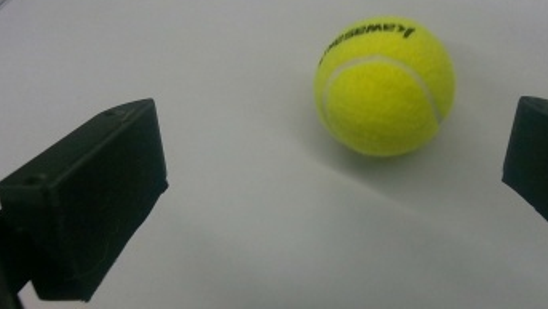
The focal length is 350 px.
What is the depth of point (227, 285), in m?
0.177
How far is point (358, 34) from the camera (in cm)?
15.3
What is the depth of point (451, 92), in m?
0.153
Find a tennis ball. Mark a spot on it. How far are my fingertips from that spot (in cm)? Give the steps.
Where the fingertips would meet: at (336, 136), depth ≈ 11.2 cm
Tennis ball: at (384, 79), depth ≈ 14.1 cm
Ahead = object depth − fingertip depth = 14.1 − 11.2 = 2.9 cm
Right of the fingertips ≈ 2.2 cm
Down from the fingertips ≈ -2.2 cm
Total distance = √(ahead² + right² + down²) = √(2.9² + 2.2² + (-2.2)²) = 4.3 cm
